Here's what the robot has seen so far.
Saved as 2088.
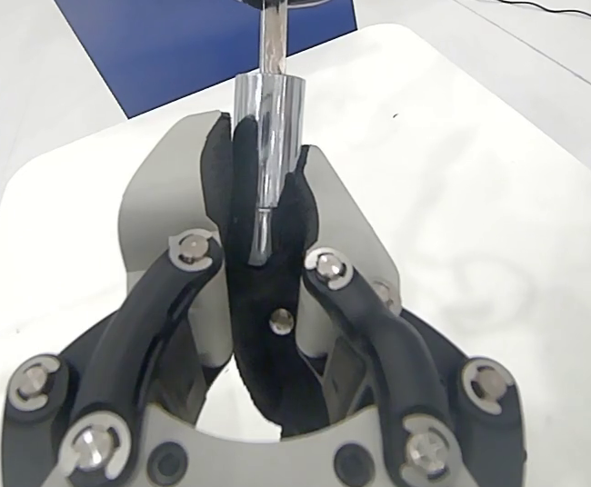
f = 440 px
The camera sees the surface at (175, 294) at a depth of 79 mm.
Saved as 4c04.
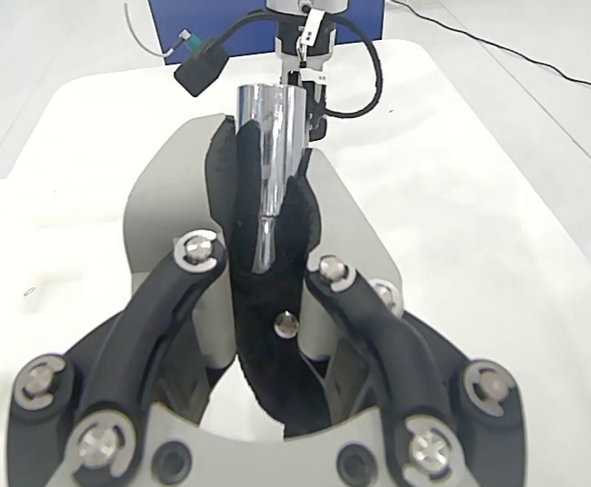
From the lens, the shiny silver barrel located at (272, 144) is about 110 mm away.
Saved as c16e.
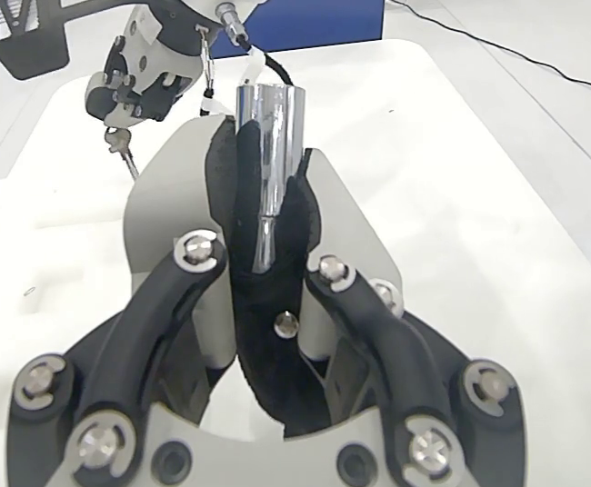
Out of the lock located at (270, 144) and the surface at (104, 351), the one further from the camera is the lock located at (270, 144).
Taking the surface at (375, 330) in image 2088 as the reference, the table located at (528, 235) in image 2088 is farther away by 263 mm.
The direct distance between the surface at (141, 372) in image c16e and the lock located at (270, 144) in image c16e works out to 71 mm.
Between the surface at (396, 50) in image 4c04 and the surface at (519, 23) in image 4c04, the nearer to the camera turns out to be the surface at (396, 50) in image 4c04.
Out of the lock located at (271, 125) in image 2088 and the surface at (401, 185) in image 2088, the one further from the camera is the surface at (401, 185) in image 2088.
